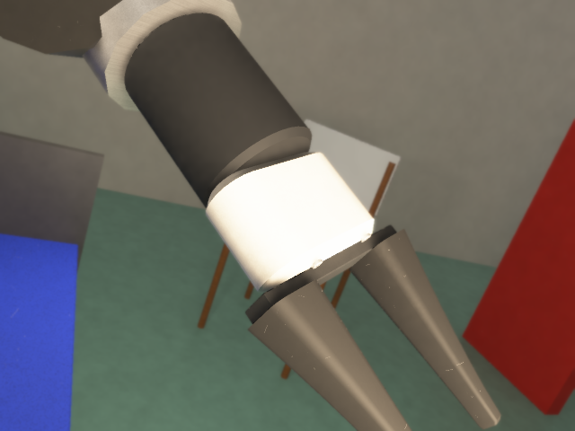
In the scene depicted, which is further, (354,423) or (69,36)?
(69,36)

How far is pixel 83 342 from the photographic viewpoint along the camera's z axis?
1.618 metres

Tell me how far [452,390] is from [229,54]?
0.566 ft

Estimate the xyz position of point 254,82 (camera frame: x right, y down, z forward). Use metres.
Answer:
(-0.014, -0.057, 0.210)

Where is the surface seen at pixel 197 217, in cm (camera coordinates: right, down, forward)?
(-54.5, 1.4, 299.5)

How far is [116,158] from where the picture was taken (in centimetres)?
287.4

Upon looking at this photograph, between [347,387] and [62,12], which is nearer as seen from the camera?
[347,387]

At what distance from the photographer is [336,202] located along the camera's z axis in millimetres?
213

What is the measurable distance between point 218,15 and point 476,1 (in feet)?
11.449

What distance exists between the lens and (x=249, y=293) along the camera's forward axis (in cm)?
225.2

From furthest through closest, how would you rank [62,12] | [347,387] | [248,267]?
[62,12], [248,267], [347,387]

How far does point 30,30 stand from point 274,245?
0.147 meters

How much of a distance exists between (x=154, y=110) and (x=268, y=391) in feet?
5.320

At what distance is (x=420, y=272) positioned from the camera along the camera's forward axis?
0.222m

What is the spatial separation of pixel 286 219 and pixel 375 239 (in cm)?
5.3

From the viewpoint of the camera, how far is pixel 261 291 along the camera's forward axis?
0.196m

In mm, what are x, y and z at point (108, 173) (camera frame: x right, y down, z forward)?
(-1046, -244, 2893)

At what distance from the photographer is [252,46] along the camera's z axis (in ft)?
9.416

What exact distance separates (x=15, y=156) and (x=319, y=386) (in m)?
0.847

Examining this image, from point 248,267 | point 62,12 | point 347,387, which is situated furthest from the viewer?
point 62,12

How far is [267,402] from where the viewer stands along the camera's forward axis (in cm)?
164.8

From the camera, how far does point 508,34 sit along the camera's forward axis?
11.143 feet

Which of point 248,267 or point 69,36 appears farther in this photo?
point 69,36
